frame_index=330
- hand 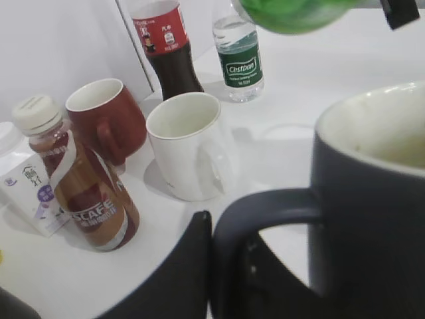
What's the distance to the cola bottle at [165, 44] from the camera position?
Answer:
40.6 centimetres
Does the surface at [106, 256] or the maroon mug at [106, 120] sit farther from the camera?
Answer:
The maroon mug at [106, 120]
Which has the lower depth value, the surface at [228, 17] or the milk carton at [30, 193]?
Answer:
The milk carton at [30, 193]
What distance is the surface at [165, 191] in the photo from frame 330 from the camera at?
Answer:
38.3 centimetres
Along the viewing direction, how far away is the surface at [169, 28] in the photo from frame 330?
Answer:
39.6 centimetres
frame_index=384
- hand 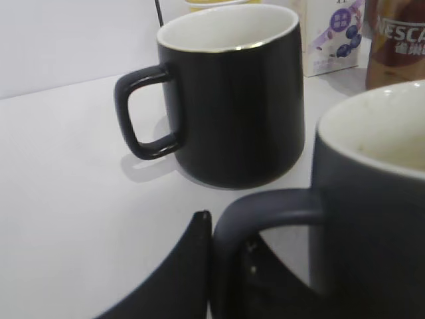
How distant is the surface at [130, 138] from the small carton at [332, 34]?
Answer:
21.0 centimetres
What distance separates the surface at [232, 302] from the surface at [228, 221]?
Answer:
2.5 centimetres
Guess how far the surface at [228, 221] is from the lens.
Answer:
8.9 centimetres
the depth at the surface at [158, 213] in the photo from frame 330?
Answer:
36.0 centimetres
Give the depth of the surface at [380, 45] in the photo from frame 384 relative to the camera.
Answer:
23.8 centimetres
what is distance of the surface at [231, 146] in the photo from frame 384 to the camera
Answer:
18.3 centimetres
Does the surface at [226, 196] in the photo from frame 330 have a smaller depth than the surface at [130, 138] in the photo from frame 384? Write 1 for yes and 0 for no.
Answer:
0
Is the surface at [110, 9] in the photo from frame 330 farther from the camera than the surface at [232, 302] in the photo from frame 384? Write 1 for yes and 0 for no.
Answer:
1
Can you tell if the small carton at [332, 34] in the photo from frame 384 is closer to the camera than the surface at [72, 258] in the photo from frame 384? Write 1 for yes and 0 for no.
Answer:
0
